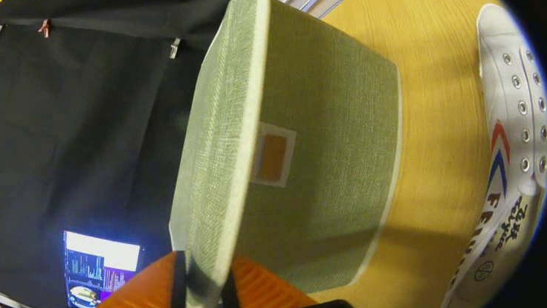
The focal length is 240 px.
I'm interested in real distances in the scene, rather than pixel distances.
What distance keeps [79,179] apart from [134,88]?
52.9 cm

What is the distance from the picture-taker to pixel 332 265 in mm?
206

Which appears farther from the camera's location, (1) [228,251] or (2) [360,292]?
(2) [360,292]

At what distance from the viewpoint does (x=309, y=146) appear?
183 millimetres

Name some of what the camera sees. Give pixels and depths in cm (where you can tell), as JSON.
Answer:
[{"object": "wooden tabletop", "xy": [433, 99]}, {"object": "storage box lid", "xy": [218, 136]}, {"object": "green box", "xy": [337, 173], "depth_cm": 19.7}, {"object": "lit screen", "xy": [100, 268], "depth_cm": 74.8}, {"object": "white shoe", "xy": [511, 158]}]

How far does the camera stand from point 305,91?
0.181 metres

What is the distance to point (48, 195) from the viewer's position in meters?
0.718

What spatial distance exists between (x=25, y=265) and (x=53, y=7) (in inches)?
58.34

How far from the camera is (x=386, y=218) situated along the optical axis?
23.3cm

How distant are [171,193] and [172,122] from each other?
0.359 m

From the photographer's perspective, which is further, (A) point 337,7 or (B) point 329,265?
(A) point 337,7

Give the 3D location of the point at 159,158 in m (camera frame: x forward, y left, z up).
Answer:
(0.951, 0.479, -0.021)

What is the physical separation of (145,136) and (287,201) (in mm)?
932

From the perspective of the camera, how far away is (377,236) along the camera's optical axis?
231 mm

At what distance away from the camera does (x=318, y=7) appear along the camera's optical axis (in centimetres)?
34.5

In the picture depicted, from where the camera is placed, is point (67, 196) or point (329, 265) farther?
point (67, 196)

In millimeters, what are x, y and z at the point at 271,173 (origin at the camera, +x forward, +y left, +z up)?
(170, 1, -16)

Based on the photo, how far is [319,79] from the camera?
187 mm
